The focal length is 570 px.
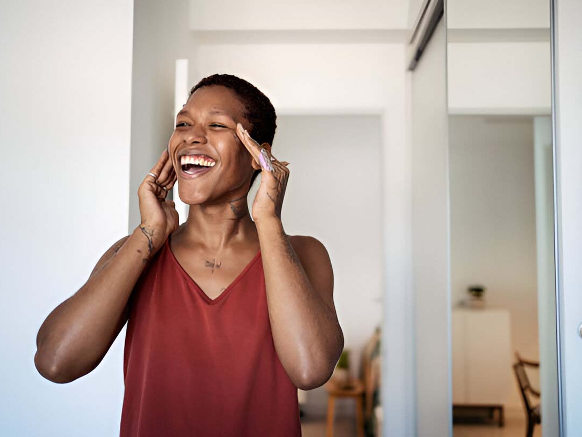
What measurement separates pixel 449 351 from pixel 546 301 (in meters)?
0.44

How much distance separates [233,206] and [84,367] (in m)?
0.43

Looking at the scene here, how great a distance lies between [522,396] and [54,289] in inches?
54.1

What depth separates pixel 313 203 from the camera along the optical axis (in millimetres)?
5227

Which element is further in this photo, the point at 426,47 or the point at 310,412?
the point at 310,412

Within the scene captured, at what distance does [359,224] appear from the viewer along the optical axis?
522cm

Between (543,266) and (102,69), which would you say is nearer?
(543,266)

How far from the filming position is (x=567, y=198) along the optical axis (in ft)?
4.85

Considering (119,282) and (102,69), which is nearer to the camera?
(119,282)

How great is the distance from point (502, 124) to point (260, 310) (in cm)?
94

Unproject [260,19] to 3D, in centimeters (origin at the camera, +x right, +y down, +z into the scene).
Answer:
(-12, -81, 233)

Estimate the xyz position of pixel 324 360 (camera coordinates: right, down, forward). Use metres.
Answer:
(0.06, 0.25, 1.02)

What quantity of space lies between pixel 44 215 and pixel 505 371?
1429 mm

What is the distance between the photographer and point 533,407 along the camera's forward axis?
4.84 ft

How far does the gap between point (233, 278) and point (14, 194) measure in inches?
38.0

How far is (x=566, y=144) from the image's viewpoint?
1492mm

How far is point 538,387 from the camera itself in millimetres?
1465

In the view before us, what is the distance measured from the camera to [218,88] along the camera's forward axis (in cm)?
122

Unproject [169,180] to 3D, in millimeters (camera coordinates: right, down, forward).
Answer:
(-260, -81, 1233)

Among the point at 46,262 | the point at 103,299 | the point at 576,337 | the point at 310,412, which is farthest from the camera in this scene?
the point at 310,412

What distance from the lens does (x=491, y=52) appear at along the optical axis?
1.63 m

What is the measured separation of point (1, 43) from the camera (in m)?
1.80

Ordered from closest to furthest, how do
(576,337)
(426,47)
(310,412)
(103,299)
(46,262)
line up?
1. (103,299)
2. (576,337)
3. (46,262)
4. (426,47)
5. (310,412)
